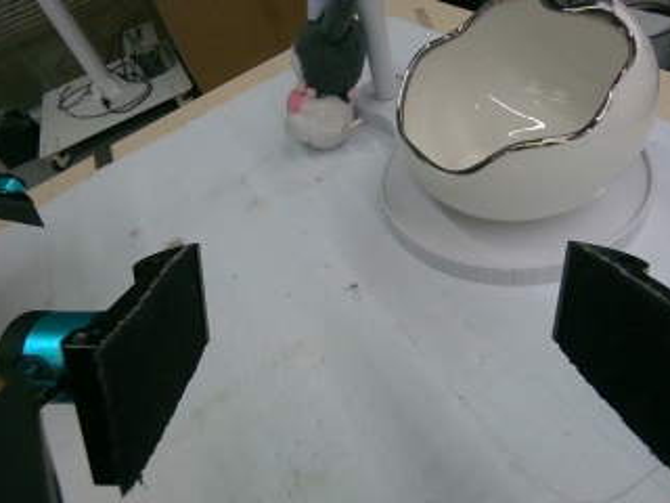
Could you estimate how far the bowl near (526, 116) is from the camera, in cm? Estimated at 28.9 cm.
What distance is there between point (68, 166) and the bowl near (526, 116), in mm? Looks like 1920 mm.
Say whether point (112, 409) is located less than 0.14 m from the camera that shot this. Yes
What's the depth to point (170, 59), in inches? Depth: 76.9 in.
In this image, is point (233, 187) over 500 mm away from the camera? No
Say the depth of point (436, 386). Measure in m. The depth is 0.230 m.
